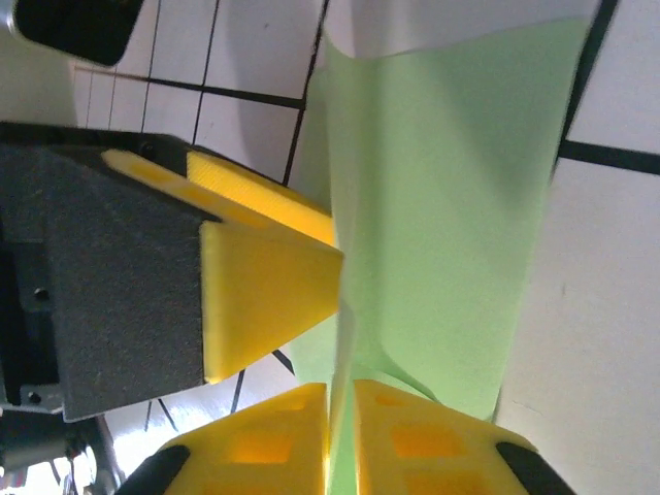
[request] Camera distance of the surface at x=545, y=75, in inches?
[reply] 3.7
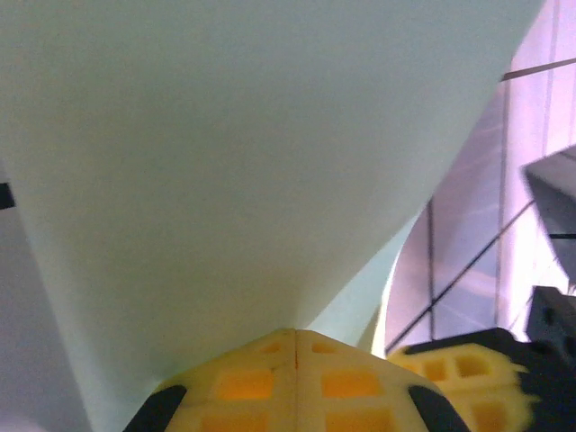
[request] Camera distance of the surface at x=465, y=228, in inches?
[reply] 7.6
